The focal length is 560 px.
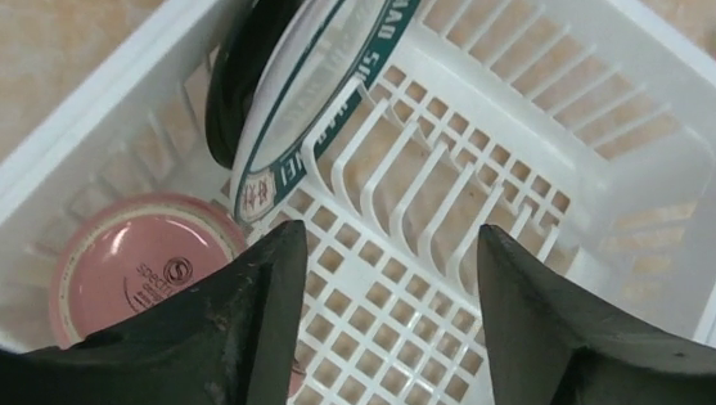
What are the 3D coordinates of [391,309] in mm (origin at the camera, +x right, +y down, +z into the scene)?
(23, 71, 378)

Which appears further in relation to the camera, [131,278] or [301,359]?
[301,359]

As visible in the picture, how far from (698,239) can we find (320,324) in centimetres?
23.6

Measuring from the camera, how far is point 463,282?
392mm

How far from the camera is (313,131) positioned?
343mm

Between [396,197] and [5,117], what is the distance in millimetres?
263

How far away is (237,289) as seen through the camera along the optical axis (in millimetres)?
98

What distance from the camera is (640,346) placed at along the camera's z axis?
7.0 cm

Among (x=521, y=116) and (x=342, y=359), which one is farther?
(x=521, y=116)

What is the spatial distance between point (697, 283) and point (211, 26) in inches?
11.24

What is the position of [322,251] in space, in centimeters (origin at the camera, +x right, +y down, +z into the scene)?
(-2.4, 3.2, 37.7)

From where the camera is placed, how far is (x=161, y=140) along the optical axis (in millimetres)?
299

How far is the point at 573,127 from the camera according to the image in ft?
1.318

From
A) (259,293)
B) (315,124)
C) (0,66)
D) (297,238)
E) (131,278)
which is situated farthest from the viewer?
(0,66)

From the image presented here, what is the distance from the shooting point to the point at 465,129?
41.5cm

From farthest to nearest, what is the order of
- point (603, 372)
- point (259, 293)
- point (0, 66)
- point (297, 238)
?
point (0, 66), point (297, 238), point (259, 293), point (603, 372)

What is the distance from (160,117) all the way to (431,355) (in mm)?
228

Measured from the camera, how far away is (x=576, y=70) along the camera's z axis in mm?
355

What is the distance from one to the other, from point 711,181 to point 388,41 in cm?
22.4

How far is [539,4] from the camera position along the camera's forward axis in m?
0.328

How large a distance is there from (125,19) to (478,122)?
26.8cm

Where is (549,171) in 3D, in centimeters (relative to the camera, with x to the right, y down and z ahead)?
(14.8, -2.4, 42.2)
